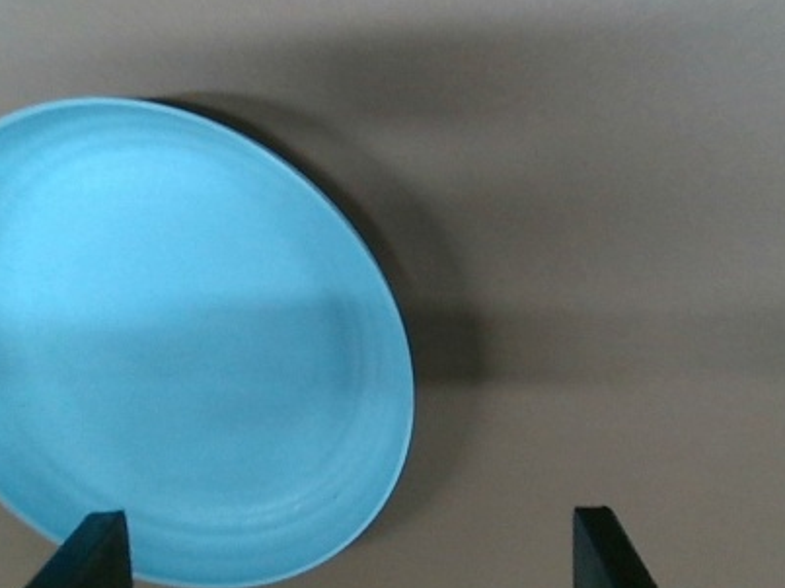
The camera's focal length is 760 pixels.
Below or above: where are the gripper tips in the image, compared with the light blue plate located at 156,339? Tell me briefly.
In the image, the gripper tips are below the light blue plate located at 156,339.
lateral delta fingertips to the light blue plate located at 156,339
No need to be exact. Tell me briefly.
Estimate: 8 centimeters left.
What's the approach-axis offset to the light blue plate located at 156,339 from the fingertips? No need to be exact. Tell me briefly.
Estimated 13 centimeters.
